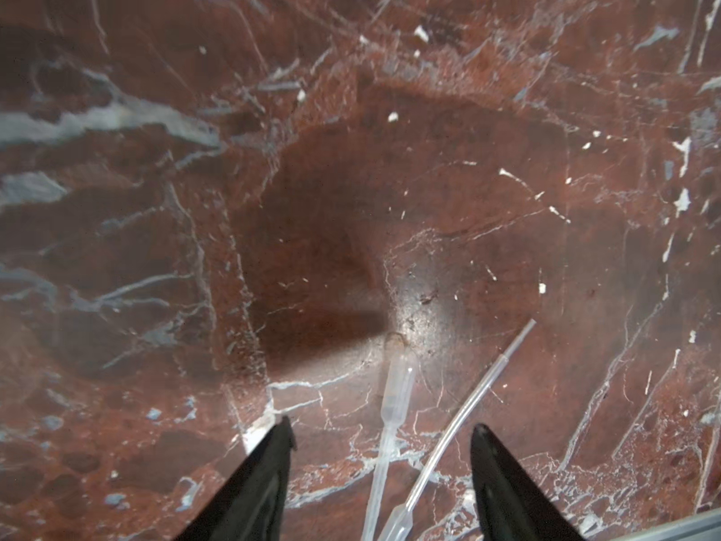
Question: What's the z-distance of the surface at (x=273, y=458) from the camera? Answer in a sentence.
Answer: From the lens, the surface at (x=273, y=458) is about 8 centimeters away.

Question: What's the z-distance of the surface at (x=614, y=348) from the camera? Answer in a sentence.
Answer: From the lens, the surface at (x=614, y=348) is about 16 centimeters away.

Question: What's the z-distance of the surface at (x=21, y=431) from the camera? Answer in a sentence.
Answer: From the lens, the surface at (x=21, y=431) is about 11 centimeters away.

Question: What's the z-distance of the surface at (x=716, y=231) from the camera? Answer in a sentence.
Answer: From the lens, the surface at (x=716, y=231) is about 15 centimeters away.

